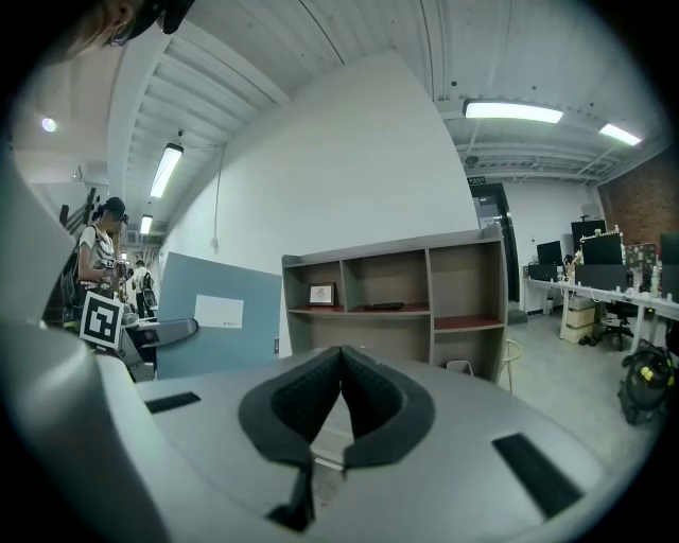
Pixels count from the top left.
Between the box at (x=218, y=325) and point (x=212, y=144), how much farther out is the latter, in m? Depth difference is 1.055 m.
How far are the box at (x=218, y=325) and point (x=203, y=237) from each other, in m? It comes to 1.856 m.
How much distance separates the camera from point (x=398, y=364), in m? 0.075 m from the camera.
Report the depth value at point (x=213, y=228). Answer in m. The camera is 1.346 m from point (x=213, y=228).
How far off is point (x=203, y=237) from whoever took this picture, in m? It's 1.470 m away.
Is point (x=286, y=328) at less than 2 m from the camera? Yes
Please report the distance between the lens and point (x=219, y=290). Answer in m. Maybe 0.254 m.
